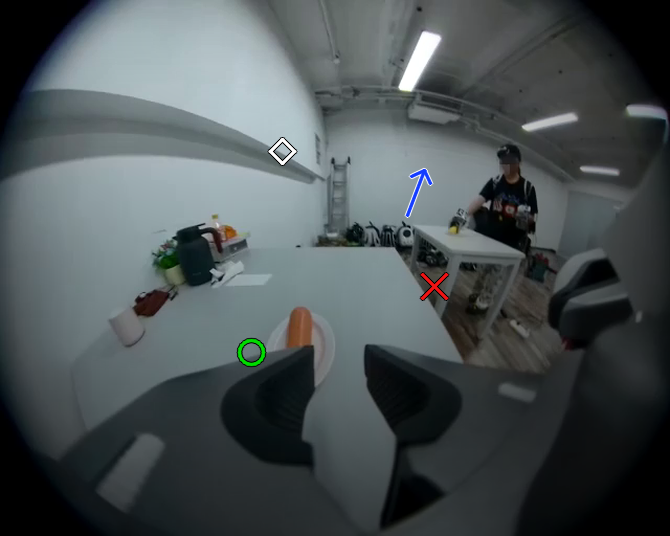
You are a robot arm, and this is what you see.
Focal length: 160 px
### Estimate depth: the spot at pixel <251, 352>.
About 0.26 m from the camera.

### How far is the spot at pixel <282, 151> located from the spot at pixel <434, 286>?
Roughly 2.19 m.

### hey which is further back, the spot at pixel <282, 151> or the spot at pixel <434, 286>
It would be the spot at pixel <434, 286>.

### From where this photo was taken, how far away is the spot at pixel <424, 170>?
2.76 m or so.

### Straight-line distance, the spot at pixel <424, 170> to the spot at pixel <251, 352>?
They're about 3.90 m apart.

